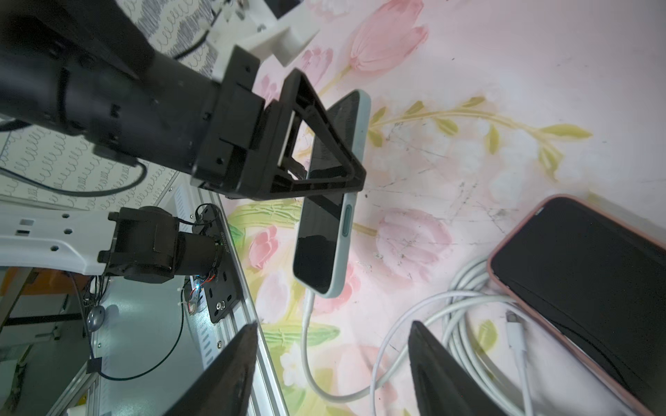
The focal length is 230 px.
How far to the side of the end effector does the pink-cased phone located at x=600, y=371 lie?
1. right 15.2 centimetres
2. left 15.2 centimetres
1
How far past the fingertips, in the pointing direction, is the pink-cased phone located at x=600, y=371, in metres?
0.017 metres
